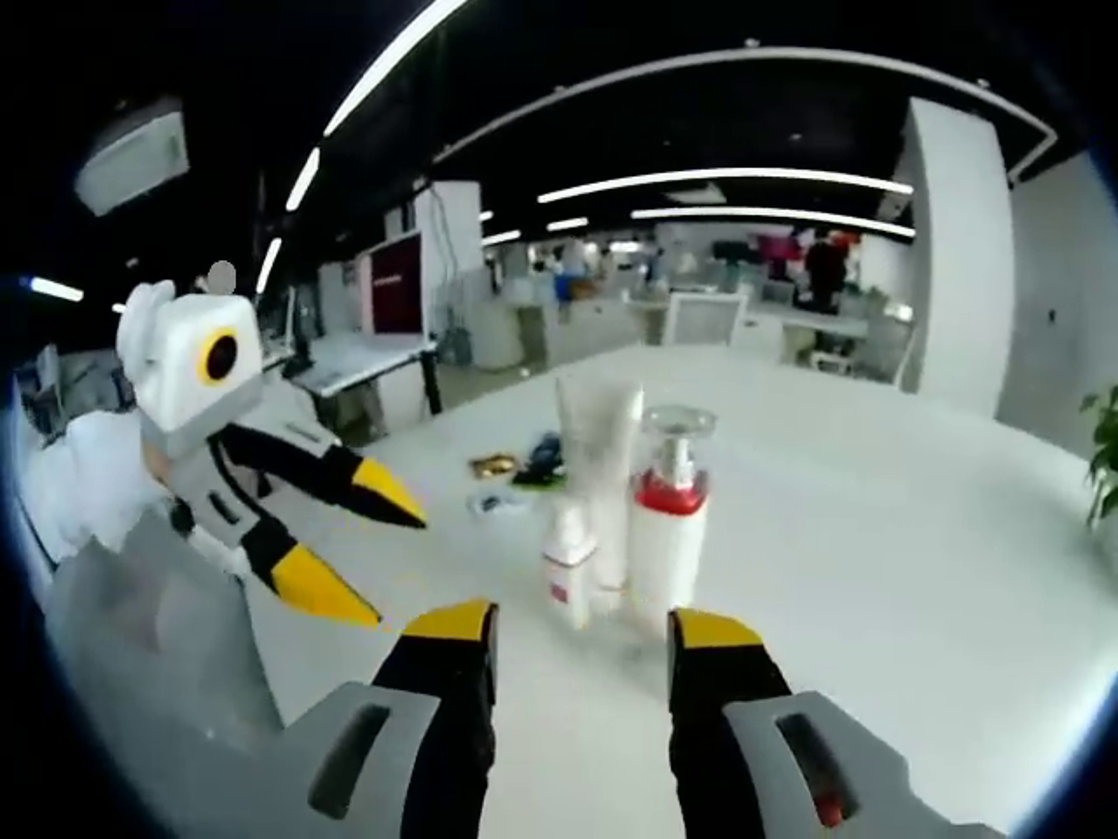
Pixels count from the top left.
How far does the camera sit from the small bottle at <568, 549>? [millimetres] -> It's about 211 mm away.
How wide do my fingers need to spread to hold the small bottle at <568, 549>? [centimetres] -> It's about 2.9 cm across.
